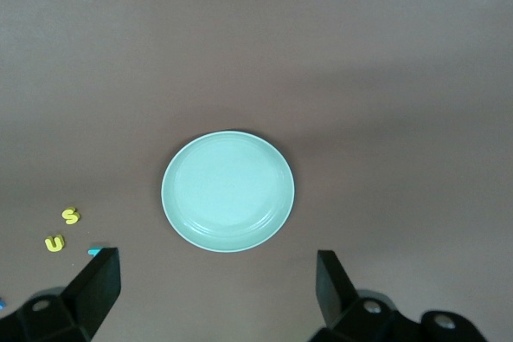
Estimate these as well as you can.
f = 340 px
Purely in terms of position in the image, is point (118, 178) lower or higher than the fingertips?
higher
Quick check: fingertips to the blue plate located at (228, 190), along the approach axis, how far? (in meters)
0.352
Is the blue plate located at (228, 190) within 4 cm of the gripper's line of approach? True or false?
false
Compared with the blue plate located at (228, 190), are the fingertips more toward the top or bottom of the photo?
bottom
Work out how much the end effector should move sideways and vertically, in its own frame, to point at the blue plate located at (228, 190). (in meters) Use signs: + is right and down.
(-0.009, 0.066)
